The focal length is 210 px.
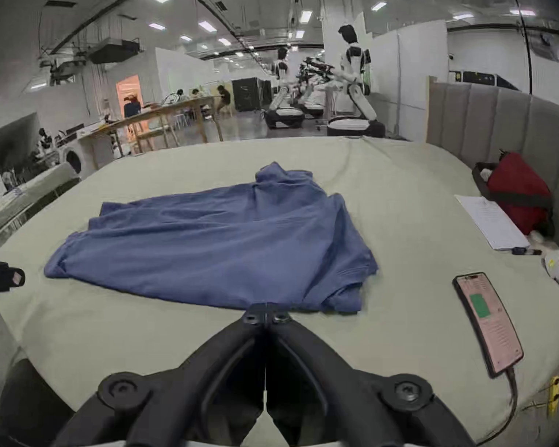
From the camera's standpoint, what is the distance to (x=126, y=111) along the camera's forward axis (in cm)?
188.3

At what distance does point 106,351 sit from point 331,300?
294 millimetres

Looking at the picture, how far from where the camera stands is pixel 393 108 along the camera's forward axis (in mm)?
2674

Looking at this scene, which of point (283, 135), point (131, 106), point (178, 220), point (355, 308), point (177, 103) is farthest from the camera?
point (283, 135)

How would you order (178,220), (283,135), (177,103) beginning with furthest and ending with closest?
(283,135) > (177,103) > (178,220)

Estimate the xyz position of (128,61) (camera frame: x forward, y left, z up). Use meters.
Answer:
(4.270, 5.037, 5.540)

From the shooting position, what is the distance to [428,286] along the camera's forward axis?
0.238m

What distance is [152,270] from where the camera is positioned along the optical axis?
0.275 m

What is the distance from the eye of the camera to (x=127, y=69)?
14.619ft

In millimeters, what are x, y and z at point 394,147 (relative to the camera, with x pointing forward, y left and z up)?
(801, -520, 336)

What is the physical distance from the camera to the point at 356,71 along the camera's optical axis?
176.6 cm

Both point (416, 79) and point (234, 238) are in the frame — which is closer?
point (234, 238)

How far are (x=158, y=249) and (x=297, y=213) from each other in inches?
9.80

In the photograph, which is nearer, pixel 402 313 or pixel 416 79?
pixel 402 313

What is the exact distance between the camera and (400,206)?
405mm

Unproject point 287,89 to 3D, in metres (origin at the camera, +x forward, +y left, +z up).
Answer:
(3.215, -0.183, 2.402)

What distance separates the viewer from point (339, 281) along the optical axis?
0.245 metres

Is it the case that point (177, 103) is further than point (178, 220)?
Yes

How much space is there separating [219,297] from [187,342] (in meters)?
0.071

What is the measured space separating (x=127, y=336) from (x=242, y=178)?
0.472m

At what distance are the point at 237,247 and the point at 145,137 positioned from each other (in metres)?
3.320

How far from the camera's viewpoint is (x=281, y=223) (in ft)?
1.103

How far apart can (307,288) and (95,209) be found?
69.2 cm
